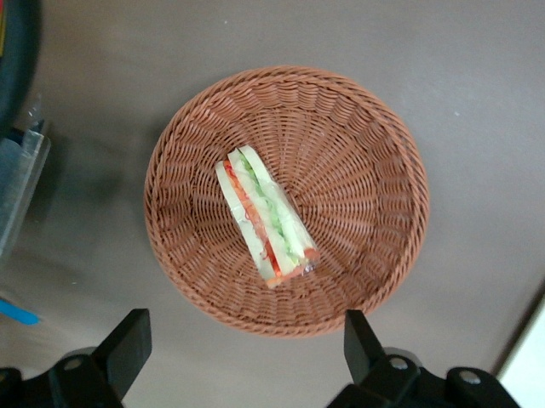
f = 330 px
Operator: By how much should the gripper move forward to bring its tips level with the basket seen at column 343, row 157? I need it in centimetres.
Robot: about 21.2cm
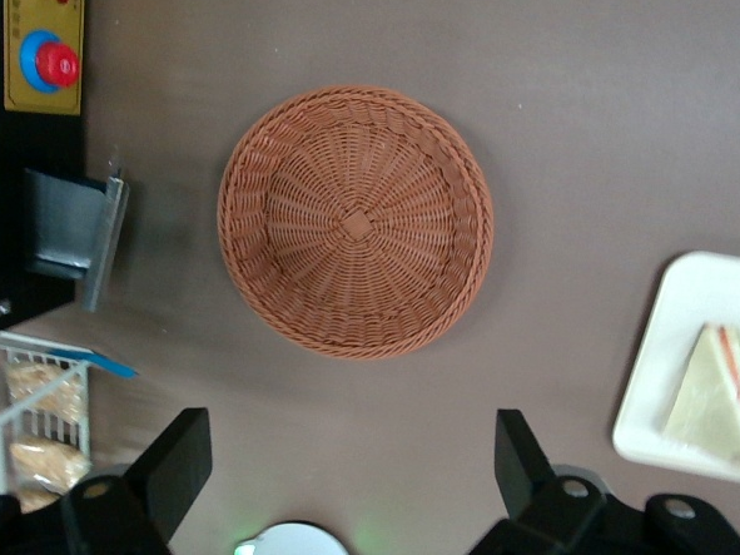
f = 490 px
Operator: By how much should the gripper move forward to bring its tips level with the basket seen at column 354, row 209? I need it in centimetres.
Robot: about 39.3cm
